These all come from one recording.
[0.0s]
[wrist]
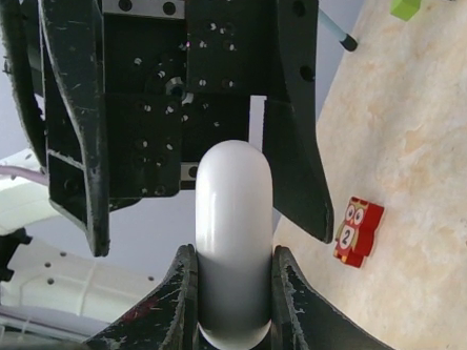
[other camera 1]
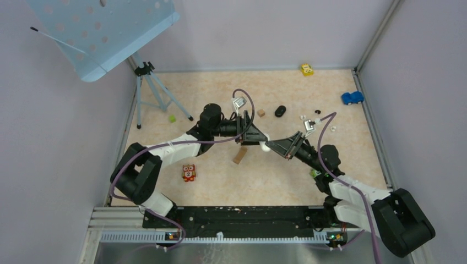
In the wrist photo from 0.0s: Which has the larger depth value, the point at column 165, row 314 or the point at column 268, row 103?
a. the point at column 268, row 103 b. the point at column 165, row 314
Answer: a.
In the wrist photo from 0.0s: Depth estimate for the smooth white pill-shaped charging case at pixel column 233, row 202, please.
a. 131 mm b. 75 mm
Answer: a.
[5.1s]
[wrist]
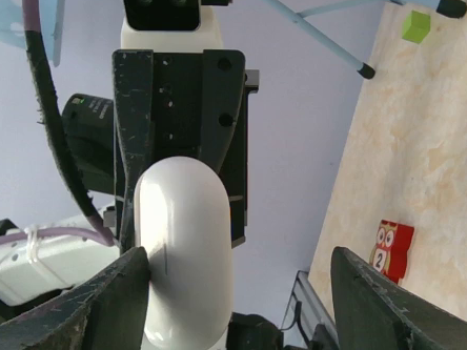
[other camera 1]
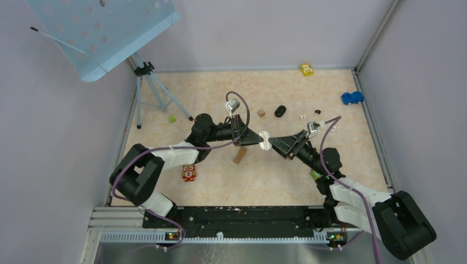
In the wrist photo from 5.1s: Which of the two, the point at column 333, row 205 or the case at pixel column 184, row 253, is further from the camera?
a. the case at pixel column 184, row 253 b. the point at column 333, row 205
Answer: b.
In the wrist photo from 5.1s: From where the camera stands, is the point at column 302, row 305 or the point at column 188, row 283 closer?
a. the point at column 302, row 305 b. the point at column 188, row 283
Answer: b.
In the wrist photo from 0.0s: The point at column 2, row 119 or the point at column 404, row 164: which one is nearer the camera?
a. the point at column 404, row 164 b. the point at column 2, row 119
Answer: a.
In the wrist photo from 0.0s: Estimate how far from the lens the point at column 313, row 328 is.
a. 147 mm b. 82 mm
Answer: b.
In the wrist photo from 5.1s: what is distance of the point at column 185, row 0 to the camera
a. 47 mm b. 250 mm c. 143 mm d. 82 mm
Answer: b.
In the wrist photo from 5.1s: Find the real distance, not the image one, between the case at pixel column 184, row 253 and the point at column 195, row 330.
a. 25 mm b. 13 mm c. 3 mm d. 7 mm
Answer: a.
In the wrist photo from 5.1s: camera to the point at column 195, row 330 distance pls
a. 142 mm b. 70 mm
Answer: a.
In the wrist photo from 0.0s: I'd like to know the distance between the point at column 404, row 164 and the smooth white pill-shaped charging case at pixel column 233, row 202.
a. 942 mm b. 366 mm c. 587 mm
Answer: b.
